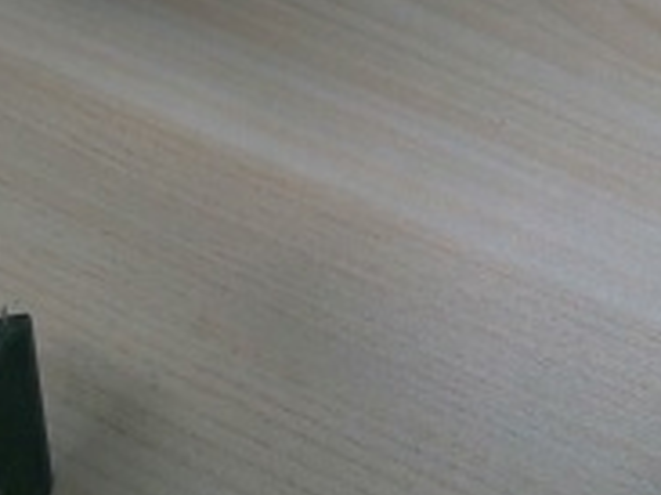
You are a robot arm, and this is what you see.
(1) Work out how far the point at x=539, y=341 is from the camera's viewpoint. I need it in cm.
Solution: Approximately 10.5 centimeters.
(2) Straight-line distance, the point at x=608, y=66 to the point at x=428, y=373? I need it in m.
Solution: About 0.063 meters.
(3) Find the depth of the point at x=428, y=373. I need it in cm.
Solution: I'd say 10.3 centimeters.
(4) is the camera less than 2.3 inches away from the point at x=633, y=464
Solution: Nope
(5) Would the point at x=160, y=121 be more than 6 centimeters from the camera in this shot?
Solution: Yep
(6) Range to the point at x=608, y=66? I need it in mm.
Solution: The point at x=608, y=66 sits about 129 millimeters away.
